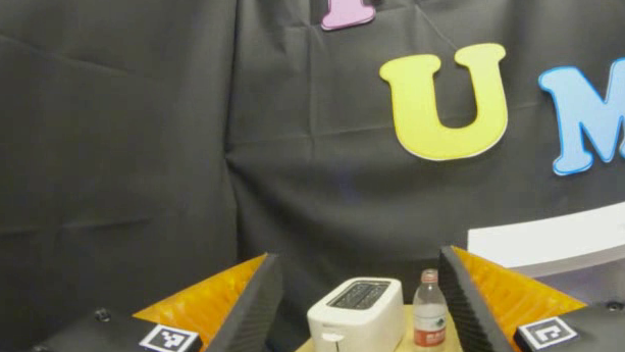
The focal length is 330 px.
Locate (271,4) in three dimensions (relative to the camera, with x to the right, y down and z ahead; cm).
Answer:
(-17.0, -69.7, 103.4)

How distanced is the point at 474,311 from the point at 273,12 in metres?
1.188

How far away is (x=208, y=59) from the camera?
3.077 feet

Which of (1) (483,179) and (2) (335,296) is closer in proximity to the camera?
(2) (335,296)

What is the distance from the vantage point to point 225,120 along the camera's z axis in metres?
1.007

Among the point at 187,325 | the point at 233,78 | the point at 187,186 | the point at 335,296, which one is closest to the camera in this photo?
the point at 187,325

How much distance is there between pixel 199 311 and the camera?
0.342 ft

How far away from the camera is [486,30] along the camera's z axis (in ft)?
2.419

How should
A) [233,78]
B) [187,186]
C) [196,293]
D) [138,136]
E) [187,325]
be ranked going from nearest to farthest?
[187,325] < [196,293] < [138,136] < [187,186] < [233,78]

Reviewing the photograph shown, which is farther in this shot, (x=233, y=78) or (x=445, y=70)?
(x=233, y=78)

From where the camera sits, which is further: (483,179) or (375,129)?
(375,129)

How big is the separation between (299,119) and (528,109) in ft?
2.128

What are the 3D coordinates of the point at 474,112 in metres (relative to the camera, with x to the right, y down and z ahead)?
(0.419, -0.173, 0.755)

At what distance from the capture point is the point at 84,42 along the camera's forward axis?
56.9 centimetres

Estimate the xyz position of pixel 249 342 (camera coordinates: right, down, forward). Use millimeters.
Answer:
(-24, 69, 103)

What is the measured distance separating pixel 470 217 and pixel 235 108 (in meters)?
0.793

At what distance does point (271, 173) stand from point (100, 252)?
0.562m

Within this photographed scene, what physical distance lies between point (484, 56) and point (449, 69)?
11.2 centimetres

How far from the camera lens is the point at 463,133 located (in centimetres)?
76.3

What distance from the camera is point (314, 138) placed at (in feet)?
3.040

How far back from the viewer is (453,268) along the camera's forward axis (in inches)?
5.06

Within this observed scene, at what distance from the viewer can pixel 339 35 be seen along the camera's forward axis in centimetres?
93.0

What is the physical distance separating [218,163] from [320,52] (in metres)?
0.503
